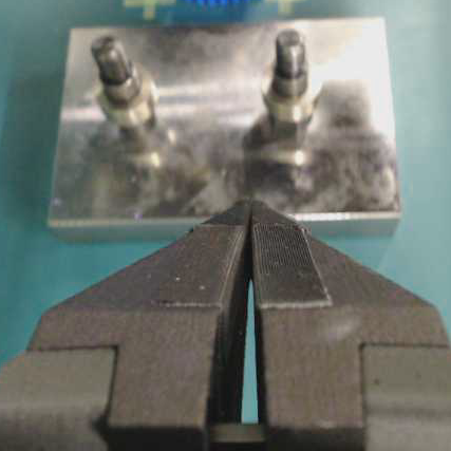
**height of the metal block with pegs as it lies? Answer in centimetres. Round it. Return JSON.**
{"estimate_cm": 8}

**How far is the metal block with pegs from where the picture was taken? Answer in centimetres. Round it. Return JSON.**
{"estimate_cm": 30}

